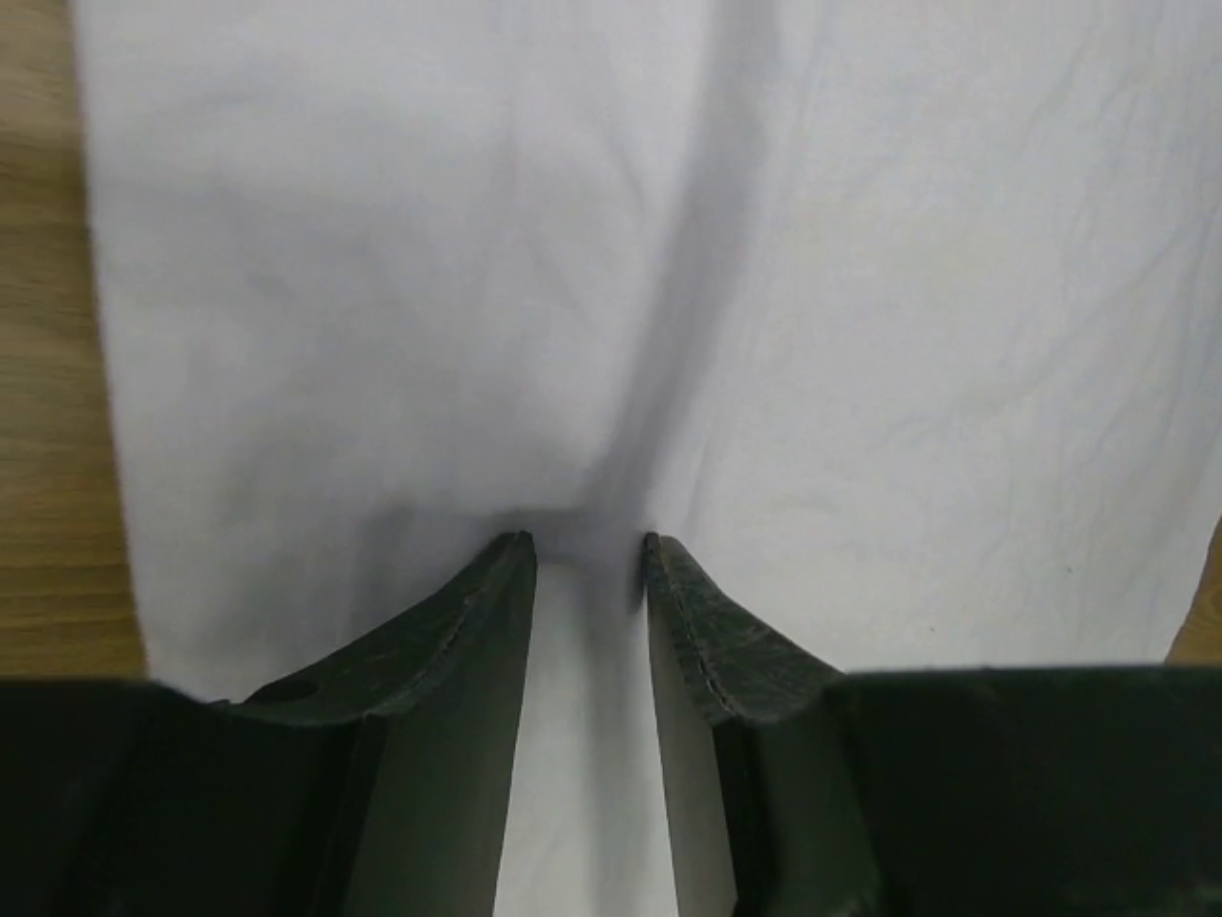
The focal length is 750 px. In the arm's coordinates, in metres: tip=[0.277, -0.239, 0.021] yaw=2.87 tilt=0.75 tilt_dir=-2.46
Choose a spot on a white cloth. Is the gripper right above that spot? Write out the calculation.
White cloth: at (829, 291)
Going straight down, the gripper lands at: (566, 534)
Offset right in the image ≈ 0.066 m
Offset up in the image ≈ 0.047 m
Image right, in the arm's axes = (cos(yaw), sin(yaw)) = (cos(2.87), sin(2.87)) = (-0.963, 0.268)
Image up, in the arm's axes = (-sin(yaw), cos(yaw)) = (-0.268, -0.963)
Move = offset right × image right + offset up × image up = 0.066 × (-0.963, 0.268) + 0.047 × (-0.268, -0.963) = (-0.076, -0.028) m
Goal = tip + move = (0.277, -0.239) + (-0.076, -0.028) = (0.201, -0.267) m
Length of the move = √((-0.076)² + (-0.028)²) = 0.081 m
Lined up (within 0.02 m)? 0.081 ≥ 0.02, so no
